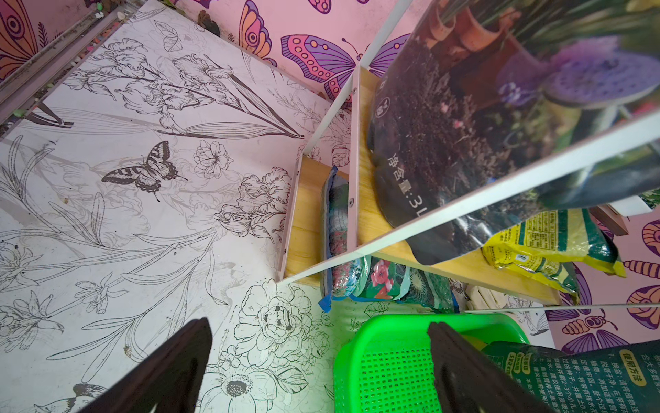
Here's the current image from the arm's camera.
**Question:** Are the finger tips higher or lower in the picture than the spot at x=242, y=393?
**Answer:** Higher

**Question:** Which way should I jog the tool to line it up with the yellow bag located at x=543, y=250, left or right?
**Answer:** Right

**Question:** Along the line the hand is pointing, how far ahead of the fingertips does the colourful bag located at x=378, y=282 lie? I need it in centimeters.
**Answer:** 16.0 cm

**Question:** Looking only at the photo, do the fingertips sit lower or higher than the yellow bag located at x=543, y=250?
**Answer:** Lower

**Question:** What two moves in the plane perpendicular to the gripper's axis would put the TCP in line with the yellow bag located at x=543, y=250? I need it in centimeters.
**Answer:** 19.9 cm to the right / 3.9 cm down

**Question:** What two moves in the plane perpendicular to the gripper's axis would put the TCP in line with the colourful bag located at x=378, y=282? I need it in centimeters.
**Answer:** 7.6 cm to the right / 13.2 cm down

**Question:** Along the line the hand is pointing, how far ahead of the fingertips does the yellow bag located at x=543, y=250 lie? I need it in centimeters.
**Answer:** 10.3 cm

